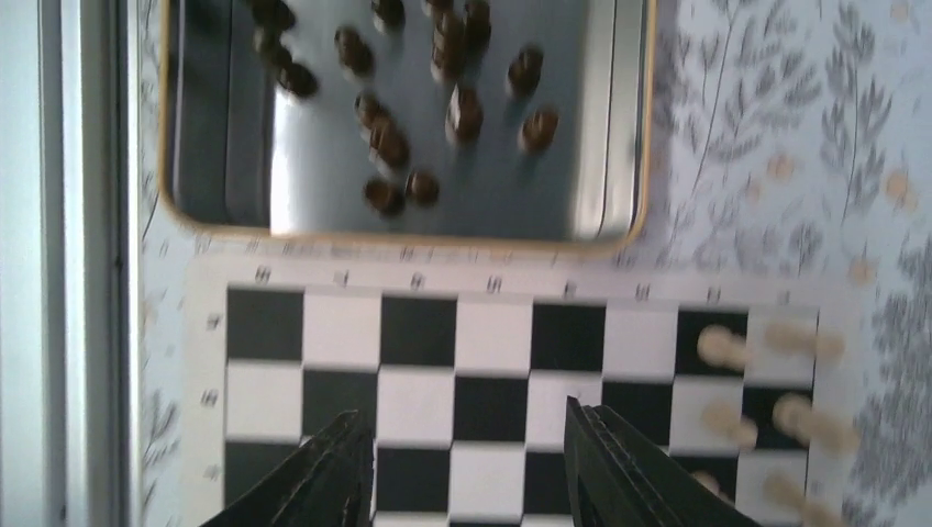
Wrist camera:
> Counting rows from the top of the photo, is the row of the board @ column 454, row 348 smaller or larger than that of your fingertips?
smaller
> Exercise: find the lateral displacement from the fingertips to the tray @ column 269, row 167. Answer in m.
left by 0.100 m
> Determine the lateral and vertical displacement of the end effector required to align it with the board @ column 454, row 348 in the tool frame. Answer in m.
left by 0.012 m, down by 0.064 m
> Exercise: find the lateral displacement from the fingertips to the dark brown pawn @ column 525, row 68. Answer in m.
right by 0.019 m
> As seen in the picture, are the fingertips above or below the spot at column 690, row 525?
above
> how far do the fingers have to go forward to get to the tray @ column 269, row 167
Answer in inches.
5.8 in
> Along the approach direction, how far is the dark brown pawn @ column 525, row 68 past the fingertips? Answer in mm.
147 mm
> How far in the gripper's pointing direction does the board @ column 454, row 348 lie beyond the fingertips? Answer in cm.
12.0 cm
